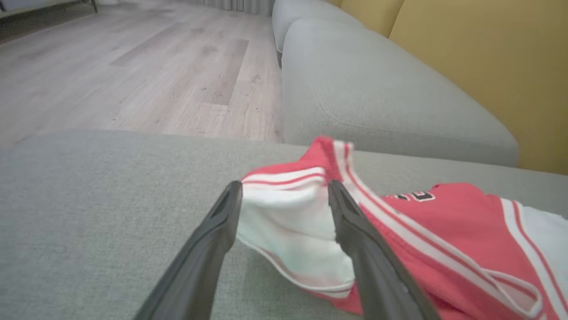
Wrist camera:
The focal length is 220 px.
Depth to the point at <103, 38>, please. Roughly 147.2 cm.
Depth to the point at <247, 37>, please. Roughly 200.0 cm.
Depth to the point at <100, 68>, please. Roughly 114.6 cm.
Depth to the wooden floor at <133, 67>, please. Roughly 121.1 cm.
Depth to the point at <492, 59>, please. Roughly 66.1 cm.
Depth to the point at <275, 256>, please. Roughly 14.1 cm.
